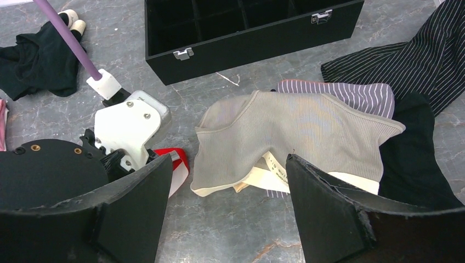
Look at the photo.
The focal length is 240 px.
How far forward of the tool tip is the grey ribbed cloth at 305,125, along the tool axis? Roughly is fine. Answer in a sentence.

In the gripper's forward direction, the gap from the tips to the grey ribbed cloth at 305,125 measures 0.11 m.

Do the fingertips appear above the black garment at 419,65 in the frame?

No.

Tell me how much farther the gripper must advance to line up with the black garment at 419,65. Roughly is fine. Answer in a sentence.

The black garment at 419,65 lies ahead of the gripper tips, along the gripper axis, by 0.21 m.

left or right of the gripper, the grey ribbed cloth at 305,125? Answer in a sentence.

To bring the tool in line with the grey ribbed cloth at 305,125, nudge it right.

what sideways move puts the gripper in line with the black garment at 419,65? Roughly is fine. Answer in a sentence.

The left/right displacement of the black garment at 419,65 relative to the tool tip is 0.27 m to the right.

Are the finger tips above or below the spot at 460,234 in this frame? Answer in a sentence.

The finger tips appear above the spot at 460,234 in the frame.

